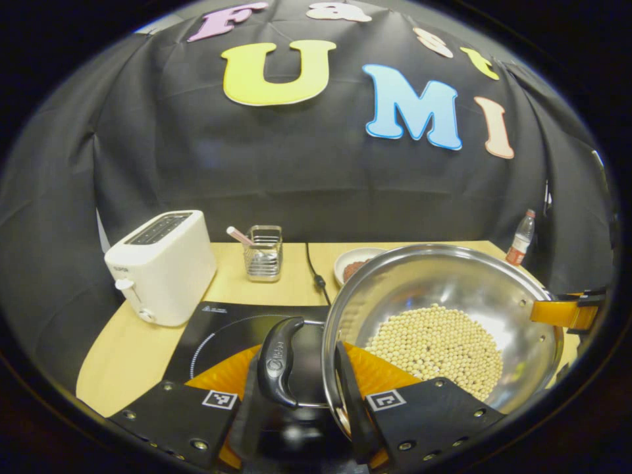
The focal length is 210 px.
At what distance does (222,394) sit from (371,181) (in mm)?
644

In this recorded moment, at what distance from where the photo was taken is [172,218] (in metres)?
0.382

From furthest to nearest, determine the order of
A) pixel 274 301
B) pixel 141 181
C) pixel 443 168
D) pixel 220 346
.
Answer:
pixel 443 168 → pixel 141 181 → pixel 274 301 → pixel 220 346

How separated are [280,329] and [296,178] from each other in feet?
1.706

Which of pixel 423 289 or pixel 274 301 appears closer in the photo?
pixel 423 289

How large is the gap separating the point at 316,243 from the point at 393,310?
1.442ft

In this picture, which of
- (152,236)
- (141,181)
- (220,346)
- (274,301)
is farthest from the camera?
(141,181)

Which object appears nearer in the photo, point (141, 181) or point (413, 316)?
point (413, 316)

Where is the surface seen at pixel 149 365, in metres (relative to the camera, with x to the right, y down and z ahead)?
(-0.269, 0.238, 0.197)

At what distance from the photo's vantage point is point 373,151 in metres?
0.564

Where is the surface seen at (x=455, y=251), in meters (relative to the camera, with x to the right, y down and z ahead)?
(0.185, 0.020, 0.234)

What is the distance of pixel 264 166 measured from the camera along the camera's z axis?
0.550 metres

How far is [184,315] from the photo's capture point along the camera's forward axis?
0.303m

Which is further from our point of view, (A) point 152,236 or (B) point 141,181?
(B) point 141,181

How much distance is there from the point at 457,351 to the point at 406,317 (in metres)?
0.087

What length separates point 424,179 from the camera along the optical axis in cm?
60.2

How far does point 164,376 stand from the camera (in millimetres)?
159

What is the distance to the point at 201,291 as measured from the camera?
14.97 inches

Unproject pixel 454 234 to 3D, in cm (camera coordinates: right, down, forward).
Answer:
(54.7, -1.4, 70.2)

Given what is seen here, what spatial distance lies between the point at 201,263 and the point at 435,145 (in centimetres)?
76.8

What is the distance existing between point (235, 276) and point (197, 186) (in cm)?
33.3

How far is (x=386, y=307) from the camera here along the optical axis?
224 mm

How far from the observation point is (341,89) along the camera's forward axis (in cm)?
46.2
